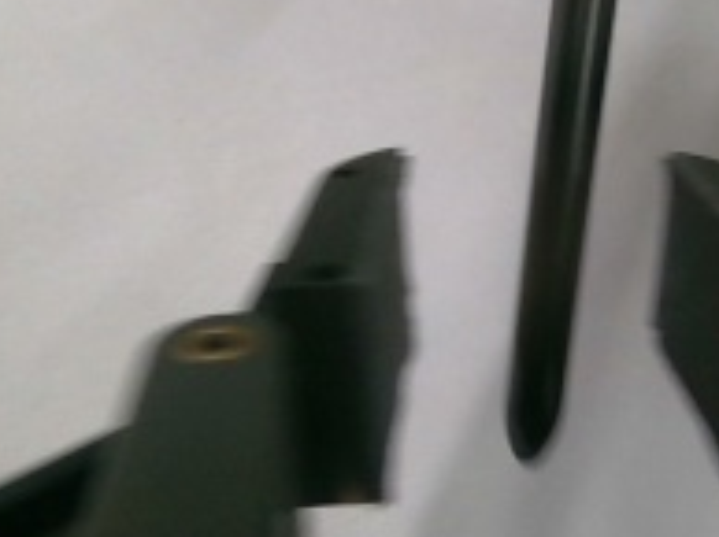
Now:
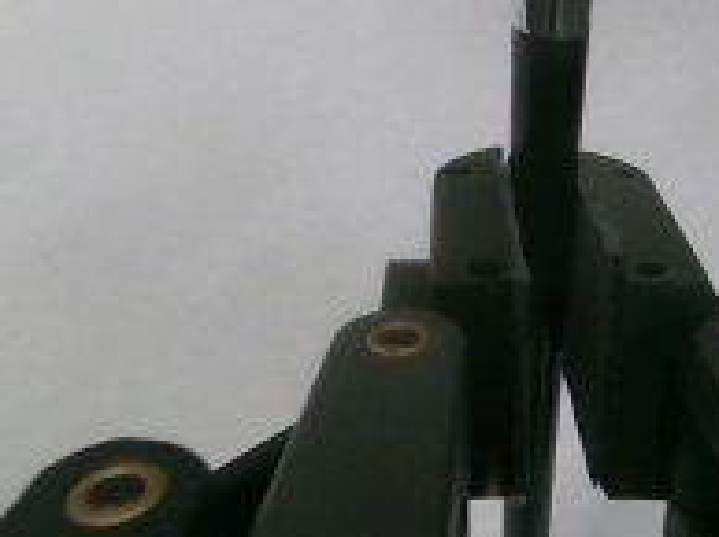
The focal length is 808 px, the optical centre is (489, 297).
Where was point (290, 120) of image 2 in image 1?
out of view
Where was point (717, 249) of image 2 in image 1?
hidden
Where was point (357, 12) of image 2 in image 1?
out of view
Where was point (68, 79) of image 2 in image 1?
out of view
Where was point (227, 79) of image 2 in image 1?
out of view
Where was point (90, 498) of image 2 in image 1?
on the gripper
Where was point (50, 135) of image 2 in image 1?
out of view
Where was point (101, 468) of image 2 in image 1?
on the gripper
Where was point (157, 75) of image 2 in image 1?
out of view
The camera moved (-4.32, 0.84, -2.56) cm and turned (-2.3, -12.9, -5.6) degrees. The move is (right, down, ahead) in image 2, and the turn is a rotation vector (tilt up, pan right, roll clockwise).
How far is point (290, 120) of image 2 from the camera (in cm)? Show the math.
In image 1: out of view, so can't triangulate
Depth by eye ≈ 22.9 cm
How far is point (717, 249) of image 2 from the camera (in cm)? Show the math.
In image 1: hidden, so can't triangulate
Depth by eye ≈ 22.4 cm
